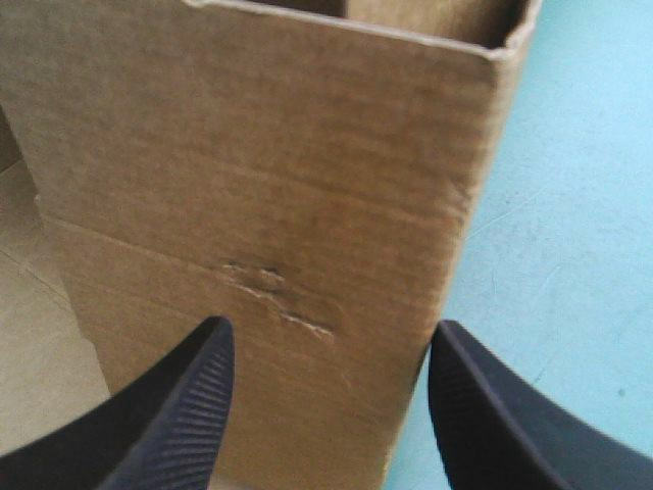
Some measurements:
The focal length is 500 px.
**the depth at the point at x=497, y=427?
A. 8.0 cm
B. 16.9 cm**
A

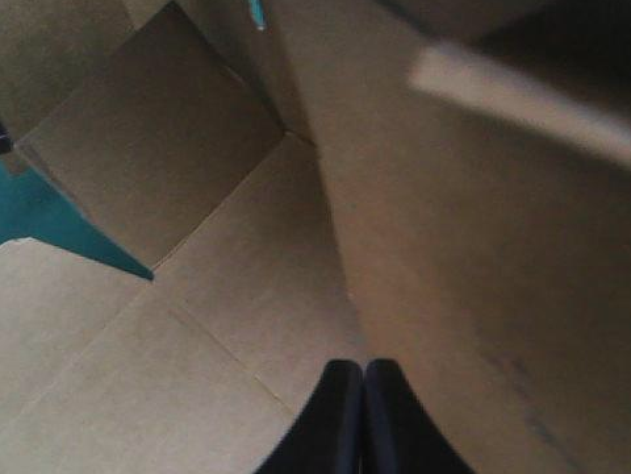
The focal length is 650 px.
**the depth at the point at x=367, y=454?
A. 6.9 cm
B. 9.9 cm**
B

